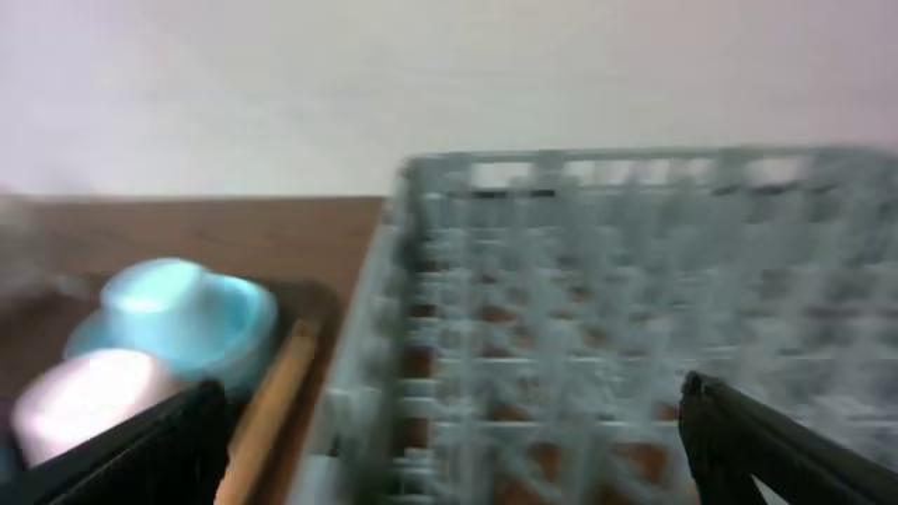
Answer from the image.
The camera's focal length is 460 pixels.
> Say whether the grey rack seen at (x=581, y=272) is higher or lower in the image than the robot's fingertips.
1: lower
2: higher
2
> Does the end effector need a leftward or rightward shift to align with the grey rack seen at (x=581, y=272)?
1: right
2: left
1
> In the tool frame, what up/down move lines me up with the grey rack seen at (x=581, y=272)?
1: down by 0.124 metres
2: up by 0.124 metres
1
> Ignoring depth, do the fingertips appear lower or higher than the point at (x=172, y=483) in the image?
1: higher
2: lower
1
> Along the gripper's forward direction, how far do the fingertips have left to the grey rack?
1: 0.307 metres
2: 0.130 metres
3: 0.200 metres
1
